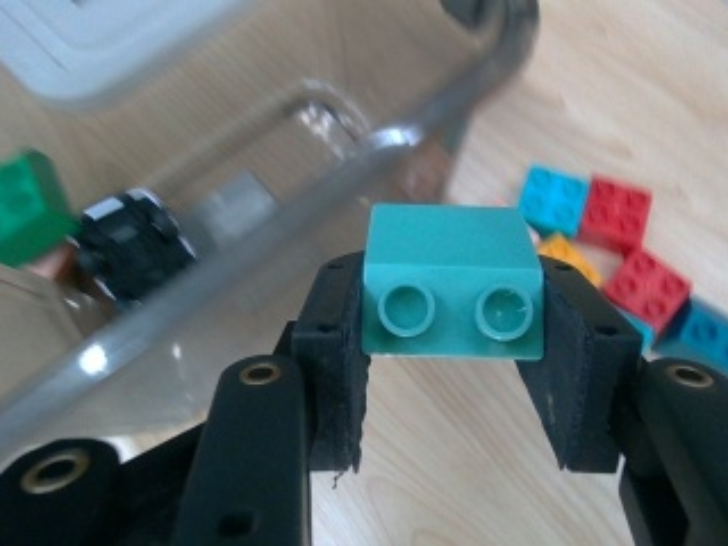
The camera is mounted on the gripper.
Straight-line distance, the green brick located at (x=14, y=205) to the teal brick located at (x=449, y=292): 192mm.
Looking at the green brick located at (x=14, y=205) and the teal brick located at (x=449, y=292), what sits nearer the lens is the teal brick.
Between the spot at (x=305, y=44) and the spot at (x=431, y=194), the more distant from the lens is the spot at (x=305, y=44).
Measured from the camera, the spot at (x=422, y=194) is 273mm away.
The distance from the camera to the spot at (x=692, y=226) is 255mm.
